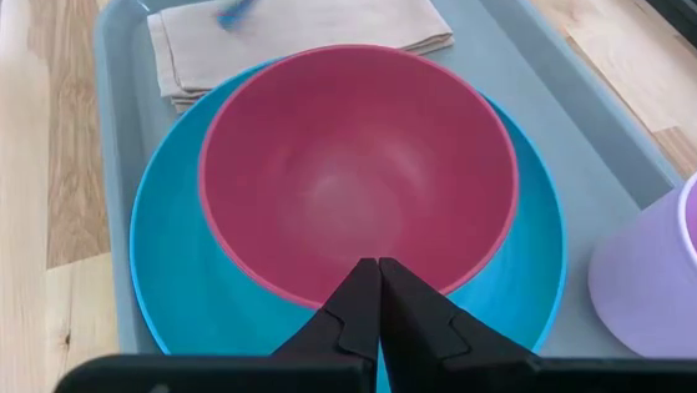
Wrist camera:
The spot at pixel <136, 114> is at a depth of 30.8 cm.
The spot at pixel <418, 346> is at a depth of 6.8 cm.
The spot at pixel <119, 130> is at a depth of 28.2 cm.
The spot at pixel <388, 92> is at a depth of 22.9 cm.
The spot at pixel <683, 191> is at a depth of 18.7 cm.
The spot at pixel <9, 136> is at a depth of 30.2 cm.
